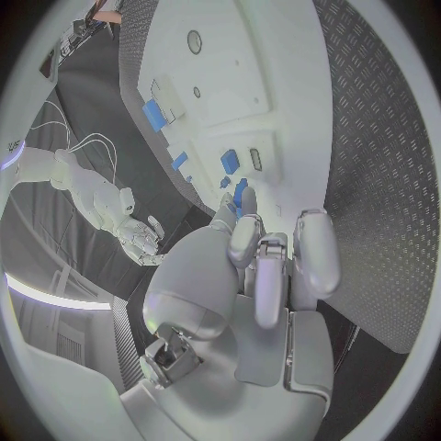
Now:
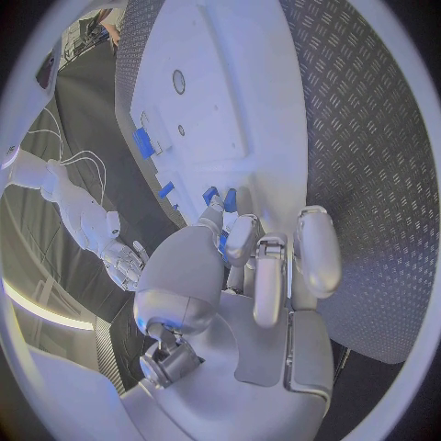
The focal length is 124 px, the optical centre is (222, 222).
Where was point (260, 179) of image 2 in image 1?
[284, 138]
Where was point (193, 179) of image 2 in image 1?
[209, 145]
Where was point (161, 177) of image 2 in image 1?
[172, 150]
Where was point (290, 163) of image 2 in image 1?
[316, 120]
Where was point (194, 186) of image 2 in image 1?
[210, 152]
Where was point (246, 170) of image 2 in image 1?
[269, 128]
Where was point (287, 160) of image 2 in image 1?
[312, 117]
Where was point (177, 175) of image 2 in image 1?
[191, 144]
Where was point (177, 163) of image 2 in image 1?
[191, 130]
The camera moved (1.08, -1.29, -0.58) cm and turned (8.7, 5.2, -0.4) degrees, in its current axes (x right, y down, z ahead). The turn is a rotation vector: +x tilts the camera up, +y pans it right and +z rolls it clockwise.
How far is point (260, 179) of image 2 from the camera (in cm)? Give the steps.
In image 1: (284, 138)
Lens distortion: too large to triangulate
Depth by eye ≈ 11.7 cm
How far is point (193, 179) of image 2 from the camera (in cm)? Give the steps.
In image 1: (209, 145)
Lens distortion: too large to triangulate
Depth by eye ≈ 20.5 cm
